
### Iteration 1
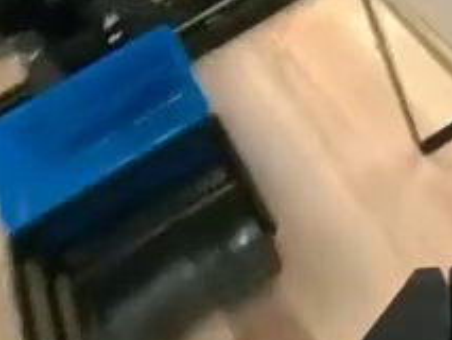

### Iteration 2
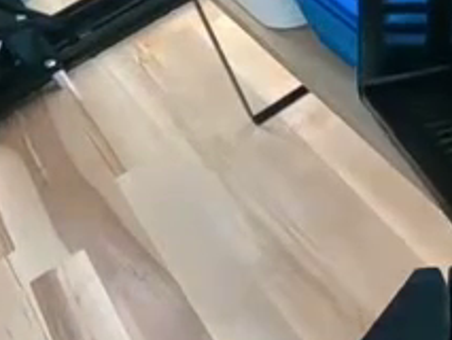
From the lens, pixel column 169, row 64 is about 68 cm away.
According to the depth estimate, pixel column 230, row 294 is 47 cm from the camera.
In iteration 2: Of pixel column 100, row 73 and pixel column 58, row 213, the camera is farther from pixel column 100, row 73.
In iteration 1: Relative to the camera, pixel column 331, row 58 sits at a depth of 53 cm.
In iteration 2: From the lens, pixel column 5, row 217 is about 61 cm away.
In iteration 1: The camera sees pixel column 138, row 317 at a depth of 46 cm.
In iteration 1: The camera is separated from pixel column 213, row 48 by 60 cm.
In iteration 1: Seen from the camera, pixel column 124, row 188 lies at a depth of 48 cm.
